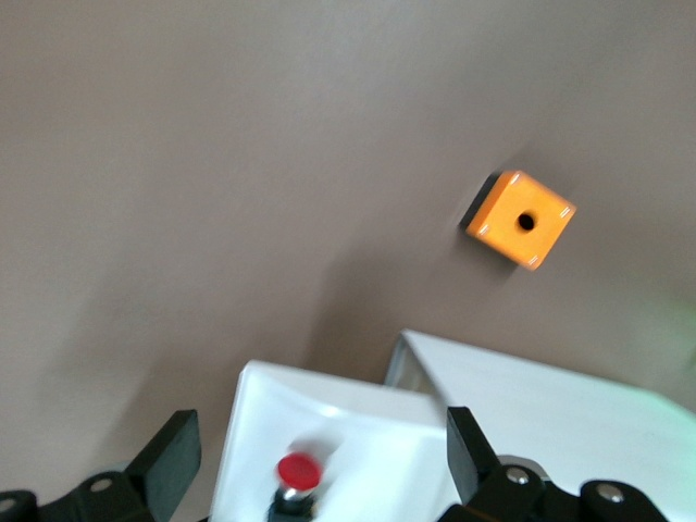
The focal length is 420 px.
A puck slides from the orange box at (x=520, y=218) horizontally toward the left border of the image. Will it go over the image's central vertical line?
yes
Would a sticker reading 'bigger of the pair' be misplaced if it went on the orange box at (x=520, y=218) rather than the red button at (x=298, y=470)?
no
